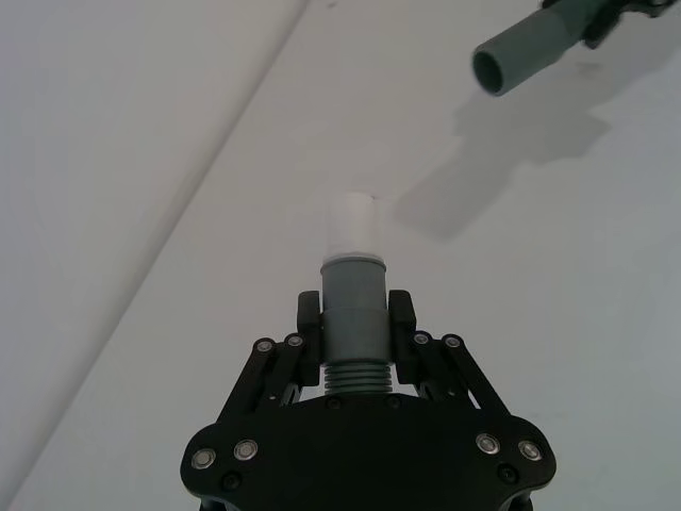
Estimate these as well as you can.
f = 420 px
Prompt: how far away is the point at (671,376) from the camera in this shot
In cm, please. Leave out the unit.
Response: 21.6

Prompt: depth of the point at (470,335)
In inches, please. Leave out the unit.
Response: 9.6

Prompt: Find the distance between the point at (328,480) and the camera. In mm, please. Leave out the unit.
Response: 85

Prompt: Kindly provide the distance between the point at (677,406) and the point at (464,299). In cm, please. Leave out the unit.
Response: 11.6

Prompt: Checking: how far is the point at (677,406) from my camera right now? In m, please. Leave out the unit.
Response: 0.208

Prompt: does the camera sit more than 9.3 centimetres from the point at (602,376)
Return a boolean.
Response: true

